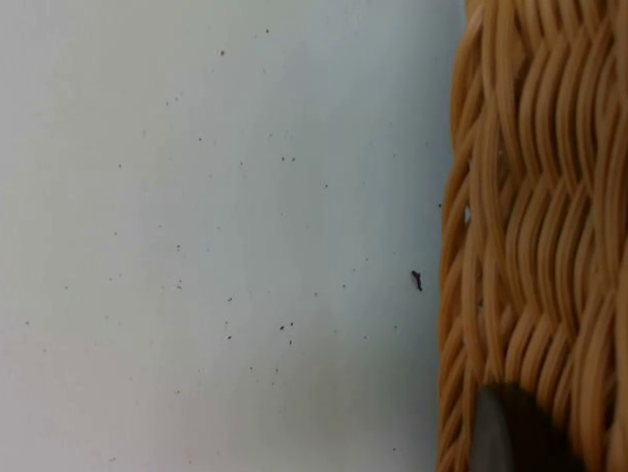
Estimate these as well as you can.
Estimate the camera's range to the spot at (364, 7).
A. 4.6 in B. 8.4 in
B
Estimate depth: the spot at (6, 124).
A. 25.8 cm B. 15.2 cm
B
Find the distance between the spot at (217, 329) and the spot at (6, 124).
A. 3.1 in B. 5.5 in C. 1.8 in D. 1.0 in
A
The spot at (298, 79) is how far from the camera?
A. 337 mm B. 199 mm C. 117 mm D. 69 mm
B
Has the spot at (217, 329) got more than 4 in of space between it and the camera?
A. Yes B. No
A
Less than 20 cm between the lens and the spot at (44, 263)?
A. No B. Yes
B
